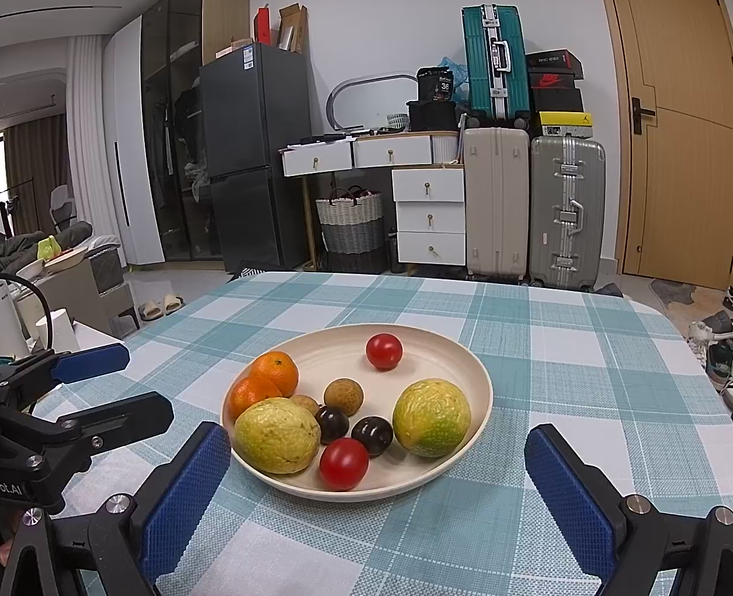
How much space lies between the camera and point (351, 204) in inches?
75.69

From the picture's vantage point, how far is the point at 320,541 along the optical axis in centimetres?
16.6

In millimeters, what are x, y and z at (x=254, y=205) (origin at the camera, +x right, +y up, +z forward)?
(-699, 582, 2116)

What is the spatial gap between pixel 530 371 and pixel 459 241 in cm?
157.7

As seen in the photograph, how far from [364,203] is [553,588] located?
1.951m

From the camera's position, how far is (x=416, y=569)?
144mm

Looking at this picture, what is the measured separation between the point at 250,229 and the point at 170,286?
2.706 feet

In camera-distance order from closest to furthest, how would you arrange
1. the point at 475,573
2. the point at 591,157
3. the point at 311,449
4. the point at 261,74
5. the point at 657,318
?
1. the point at 475,573
2. the point at 311,449
3. the point at 657,318
4. the point at 591,157
5. the point at 261,74

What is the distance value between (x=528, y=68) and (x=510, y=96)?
0.214 m

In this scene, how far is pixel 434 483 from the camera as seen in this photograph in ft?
0.655

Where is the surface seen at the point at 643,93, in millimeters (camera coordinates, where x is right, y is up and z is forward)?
(1557, 1230, 1332)

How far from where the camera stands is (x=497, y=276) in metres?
1.761

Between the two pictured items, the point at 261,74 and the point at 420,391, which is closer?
the point at 420,391

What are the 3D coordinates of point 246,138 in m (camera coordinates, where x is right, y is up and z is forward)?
(-0.729, 0.984, 1.950)

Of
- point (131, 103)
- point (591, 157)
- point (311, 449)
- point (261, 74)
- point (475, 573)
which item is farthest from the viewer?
point (131, 103)

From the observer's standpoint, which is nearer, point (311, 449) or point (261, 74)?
point (311, 449)

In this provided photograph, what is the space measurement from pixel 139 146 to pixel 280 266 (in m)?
1.843

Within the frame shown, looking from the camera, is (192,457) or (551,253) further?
(551,253)

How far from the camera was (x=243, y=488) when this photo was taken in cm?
20.6

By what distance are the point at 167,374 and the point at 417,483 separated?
30.6 centimetres

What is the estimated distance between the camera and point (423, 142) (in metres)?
1.665

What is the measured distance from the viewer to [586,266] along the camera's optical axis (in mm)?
1489

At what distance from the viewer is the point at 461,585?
0.431ft
